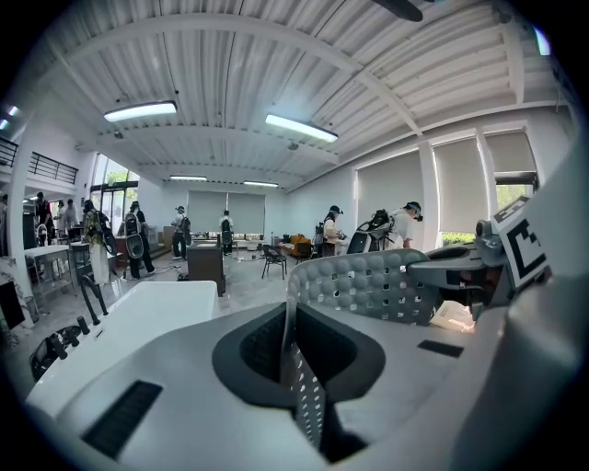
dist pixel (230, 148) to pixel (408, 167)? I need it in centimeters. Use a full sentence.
The distance of pixel (230, 148) from pixel (408, 167) is about 374.2 cm.
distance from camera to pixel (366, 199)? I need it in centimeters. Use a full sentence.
The camera sees pixel (366, 199) at a depth of 286.9 cm.
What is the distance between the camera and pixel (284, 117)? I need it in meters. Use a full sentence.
The range from the camera to pixel (284, 117) is 1.527 m.
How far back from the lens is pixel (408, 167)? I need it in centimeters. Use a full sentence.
The range from the camera to pixel (408, 167) is 198.6 cm.
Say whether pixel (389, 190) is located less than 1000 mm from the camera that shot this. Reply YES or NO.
NO
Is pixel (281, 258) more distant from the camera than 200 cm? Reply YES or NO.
YES
